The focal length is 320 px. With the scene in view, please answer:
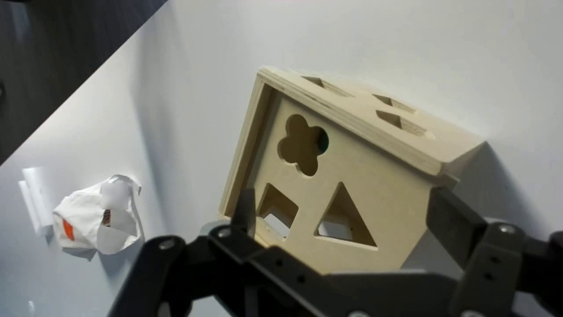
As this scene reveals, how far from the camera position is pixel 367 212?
203mm

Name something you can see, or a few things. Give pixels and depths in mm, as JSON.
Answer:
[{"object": "toy box", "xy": [373, 189], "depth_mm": 199}, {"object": "crumpled white bag", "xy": [99, 215], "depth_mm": 660}]

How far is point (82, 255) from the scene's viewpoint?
2.547 ft

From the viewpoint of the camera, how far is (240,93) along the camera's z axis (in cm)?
44.6

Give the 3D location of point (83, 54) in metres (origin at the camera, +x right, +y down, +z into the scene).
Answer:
(-1.750, -0.927, 2.824)

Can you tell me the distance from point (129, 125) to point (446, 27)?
606mm

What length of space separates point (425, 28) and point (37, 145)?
127.6cm

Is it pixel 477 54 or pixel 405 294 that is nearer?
pixel 405 294

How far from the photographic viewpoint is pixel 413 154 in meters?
0.18

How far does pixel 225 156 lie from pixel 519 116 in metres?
0.36

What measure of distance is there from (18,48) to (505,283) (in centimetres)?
529.3

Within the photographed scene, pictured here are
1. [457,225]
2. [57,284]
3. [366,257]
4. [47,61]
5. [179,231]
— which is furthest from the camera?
[47,61]

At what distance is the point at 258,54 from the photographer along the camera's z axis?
0.41 metres

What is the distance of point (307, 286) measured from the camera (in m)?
0.08

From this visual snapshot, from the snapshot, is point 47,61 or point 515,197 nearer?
point 515,197

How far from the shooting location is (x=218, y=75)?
1.541 ft

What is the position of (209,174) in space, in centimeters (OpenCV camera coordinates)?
(-12.0, 2.2, 52.1)

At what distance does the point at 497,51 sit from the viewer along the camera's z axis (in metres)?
0.26
